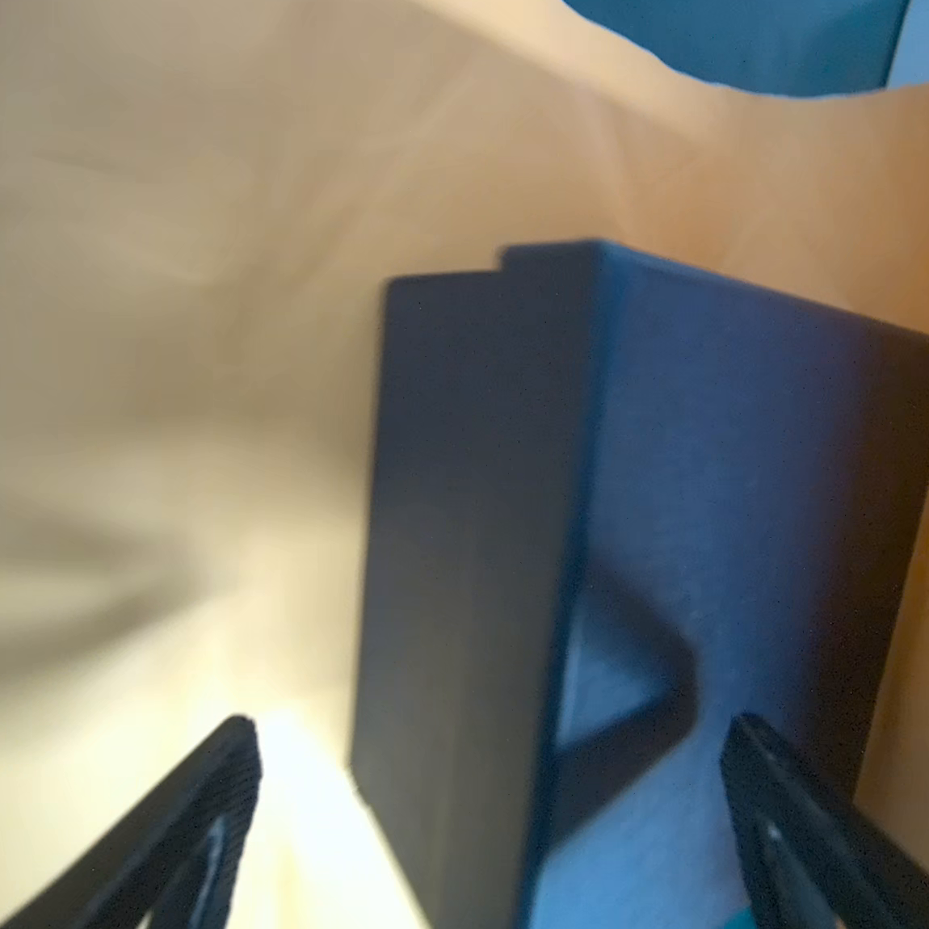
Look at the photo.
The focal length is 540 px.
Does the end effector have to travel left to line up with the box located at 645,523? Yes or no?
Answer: No.
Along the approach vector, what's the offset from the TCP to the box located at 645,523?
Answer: 0.7 cm.
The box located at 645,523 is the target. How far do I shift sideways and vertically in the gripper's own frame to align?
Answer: 2.3 cm right, 4.2 cm up.
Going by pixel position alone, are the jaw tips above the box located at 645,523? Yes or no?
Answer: No.
